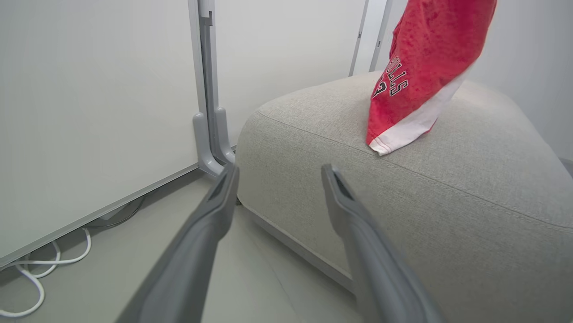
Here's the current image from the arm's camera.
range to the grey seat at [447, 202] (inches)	10.0
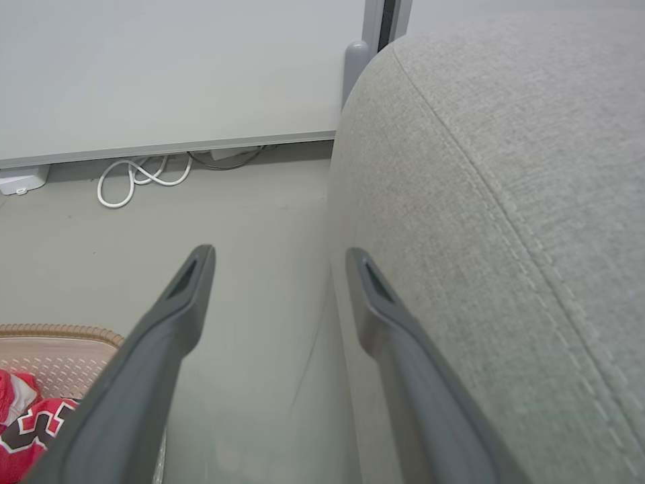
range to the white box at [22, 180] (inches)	24.1
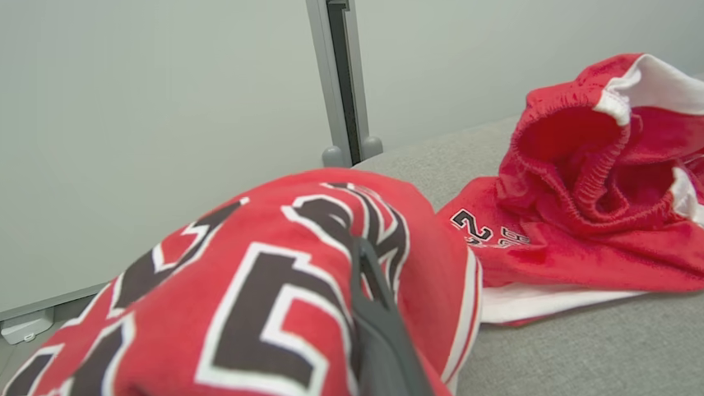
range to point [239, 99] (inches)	26.8
